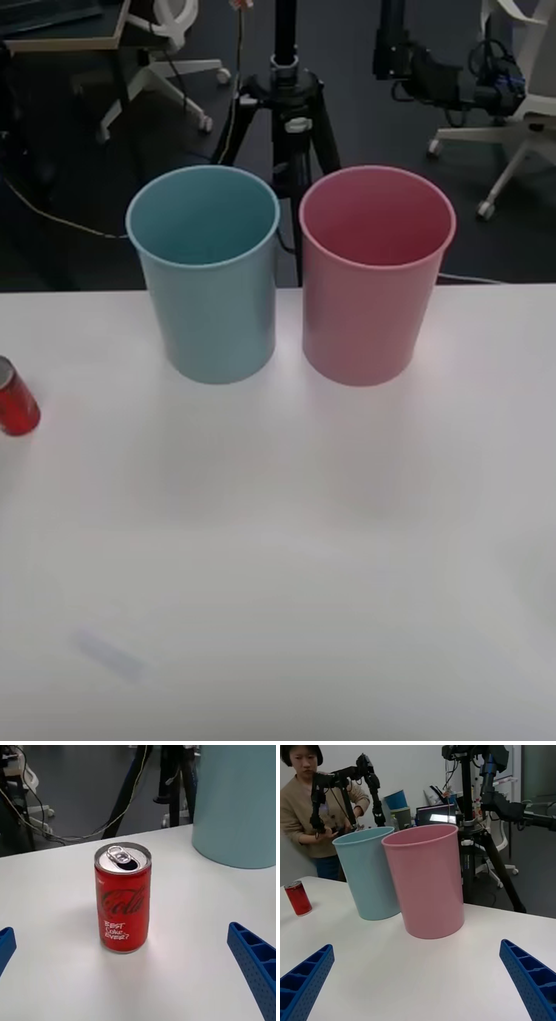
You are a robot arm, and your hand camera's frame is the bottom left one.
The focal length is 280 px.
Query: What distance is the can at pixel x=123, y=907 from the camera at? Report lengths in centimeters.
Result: 25
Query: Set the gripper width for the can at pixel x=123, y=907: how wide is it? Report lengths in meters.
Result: 0.05
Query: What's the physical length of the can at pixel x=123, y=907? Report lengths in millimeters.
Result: 110
